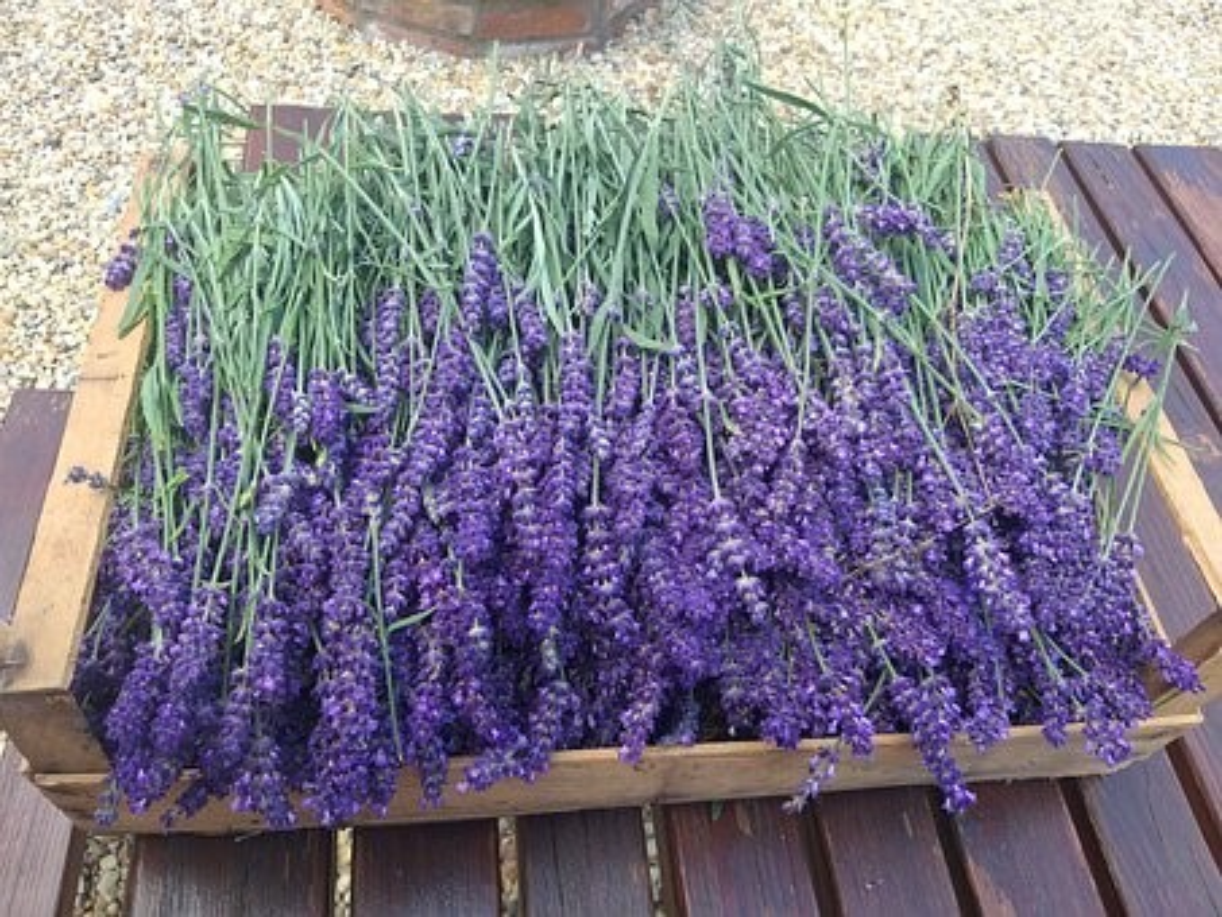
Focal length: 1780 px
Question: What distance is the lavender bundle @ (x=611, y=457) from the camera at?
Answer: ~0.837 meters.

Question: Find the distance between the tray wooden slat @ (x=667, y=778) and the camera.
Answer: ~0.841 meters.

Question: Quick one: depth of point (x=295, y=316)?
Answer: ~0.874 meters.

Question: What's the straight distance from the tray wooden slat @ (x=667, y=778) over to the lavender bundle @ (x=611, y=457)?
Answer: ~0.154 meters.

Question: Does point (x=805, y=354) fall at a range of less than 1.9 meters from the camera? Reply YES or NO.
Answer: YES.

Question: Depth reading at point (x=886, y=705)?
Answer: ~0.839 meters.

